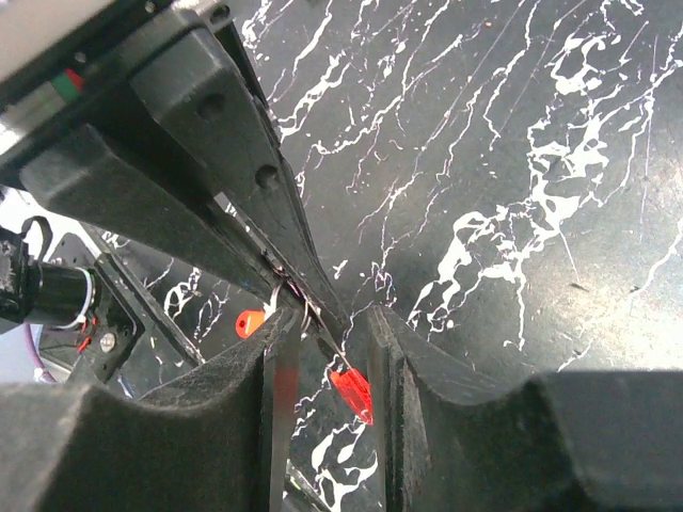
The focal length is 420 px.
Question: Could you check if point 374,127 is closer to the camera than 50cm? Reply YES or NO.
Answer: YES

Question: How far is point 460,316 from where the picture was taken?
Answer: Approximately 26.3cm

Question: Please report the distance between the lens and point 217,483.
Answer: Approximately 6.3cm

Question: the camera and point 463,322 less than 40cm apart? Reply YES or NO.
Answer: YES

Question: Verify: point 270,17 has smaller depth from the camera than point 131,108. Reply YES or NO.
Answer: NO

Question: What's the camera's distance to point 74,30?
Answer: Approximately 9.1cm

